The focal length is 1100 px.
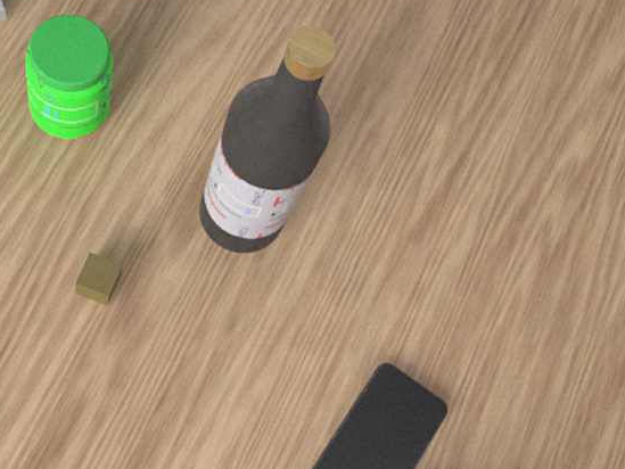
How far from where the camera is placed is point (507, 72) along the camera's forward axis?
107.0 centimetres

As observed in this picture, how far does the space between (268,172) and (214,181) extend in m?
0.094

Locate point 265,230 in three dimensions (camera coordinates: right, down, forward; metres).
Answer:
(-0.038, -0.003, 0.903)

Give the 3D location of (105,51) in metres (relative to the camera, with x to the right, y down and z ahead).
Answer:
(-0.166, -0.147, 0.874)

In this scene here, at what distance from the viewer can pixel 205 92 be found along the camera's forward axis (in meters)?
0.996

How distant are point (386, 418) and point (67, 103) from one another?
0.370 metres

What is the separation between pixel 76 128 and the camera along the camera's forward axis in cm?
93.0

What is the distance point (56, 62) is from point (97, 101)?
0.178 feet

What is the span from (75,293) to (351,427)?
255 mm

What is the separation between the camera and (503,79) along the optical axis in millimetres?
1067

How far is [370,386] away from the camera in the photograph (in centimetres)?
92.9

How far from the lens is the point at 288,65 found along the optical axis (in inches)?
27.32

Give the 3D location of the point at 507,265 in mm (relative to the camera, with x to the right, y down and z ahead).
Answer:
(176, 28, 1001)

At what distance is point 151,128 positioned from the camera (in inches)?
38.34

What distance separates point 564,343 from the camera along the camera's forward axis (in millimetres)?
988

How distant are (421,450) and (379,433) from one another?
0.038 metres

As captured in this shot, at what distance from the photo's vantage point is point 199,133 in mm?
982
